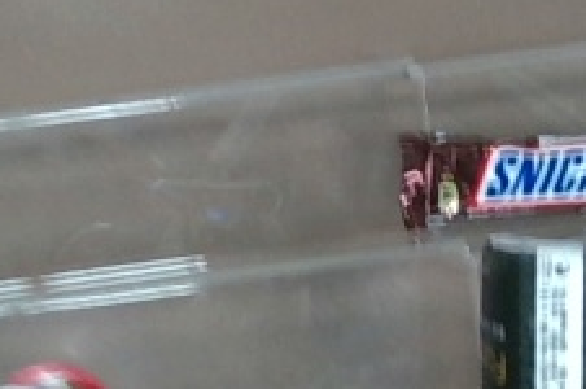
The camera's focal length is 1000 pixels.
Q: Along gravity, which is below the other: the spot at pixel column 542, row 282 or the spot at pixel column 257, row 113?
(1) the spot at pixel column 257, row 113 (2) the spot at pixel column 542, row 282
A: (1)
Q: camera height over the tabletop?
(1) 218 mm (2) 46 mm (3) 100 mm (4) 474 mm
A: (4)
